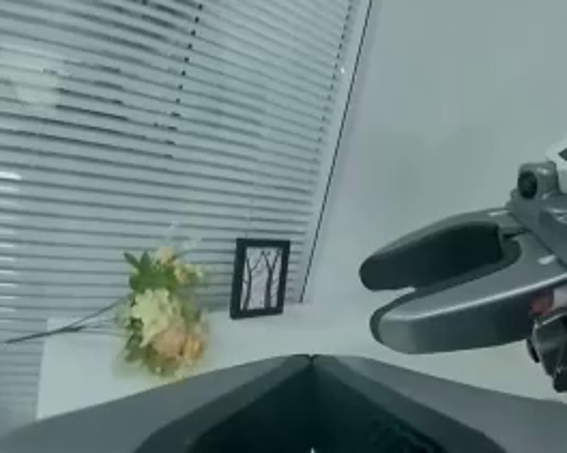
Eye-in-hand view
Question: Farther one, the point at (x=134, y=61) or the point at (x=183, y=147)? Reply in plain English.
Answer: The point at (x=183, y=147) is further.

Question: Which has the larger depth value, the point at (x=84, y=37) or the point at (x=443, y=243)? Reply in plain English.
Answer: The point at (x=84, y=37), by depth.

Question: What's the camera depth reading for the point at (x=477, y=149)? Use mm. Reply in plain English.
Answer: That's 658 millimeters.

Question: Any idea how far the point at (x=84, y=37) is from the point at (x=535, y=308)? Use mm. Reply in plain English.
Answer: Around 599 millimeters.

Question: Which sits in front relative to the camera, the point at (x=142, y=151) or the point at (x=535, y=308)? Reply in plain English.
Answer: The closer one is the point at (x=535, y=308).

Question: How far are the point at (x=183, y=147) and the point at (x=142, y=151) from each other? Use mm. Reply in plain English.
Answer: Close to 70 millimeters.

